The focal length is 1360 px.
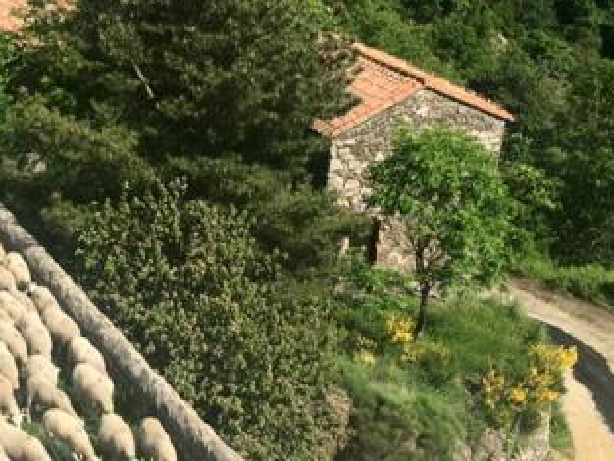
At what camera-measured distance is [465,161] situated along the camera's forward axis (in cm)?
2916

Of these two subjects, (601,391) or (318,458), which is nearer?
(318,458)

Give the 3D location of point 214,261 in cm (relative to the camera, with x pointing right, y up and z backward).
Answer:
(-162, -55, -2396)

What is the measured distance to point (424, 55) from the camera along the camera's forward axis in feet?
224

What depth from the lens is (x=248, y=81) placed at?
2552cm

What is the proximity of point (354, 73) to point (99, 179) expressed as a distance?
20.3 ft

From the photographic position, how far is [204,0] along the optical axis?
26562 mm

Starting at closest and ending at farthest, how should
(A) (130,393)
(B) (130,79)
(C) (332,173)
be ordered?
(A) (130,393) → (B) (130,79) → (C) (332,173)

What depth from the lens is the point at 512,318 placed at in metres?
32.1

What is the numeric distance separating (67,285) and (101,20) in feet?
18.3

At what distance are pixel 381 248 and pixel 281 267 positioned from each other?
341 inches

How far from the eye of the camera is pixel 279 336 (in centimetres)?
2359

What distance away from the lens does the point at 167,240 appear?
24.8 metres

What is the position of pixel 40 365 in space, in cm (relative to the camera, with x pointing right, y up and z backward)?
(-431, -219, -2195)

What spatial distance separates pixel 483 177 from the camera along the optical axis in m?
29.1

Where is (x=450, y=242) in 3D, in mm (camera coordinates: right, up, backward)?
(2996, -246, -28637)

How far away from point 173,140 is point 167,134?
18cm

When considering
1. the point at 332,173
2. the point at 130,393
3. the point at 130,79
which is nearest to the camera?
the point at 130,393

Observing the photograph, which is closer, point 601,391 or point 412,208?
point 412,208

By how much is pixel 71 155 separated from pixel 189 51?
305 centimetres

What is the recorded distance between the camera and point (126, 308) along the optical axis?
2402 centimetres

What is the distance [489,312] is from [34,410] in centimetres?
1310

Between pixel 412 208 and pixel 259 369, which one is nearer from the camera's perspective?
pixel 259 369
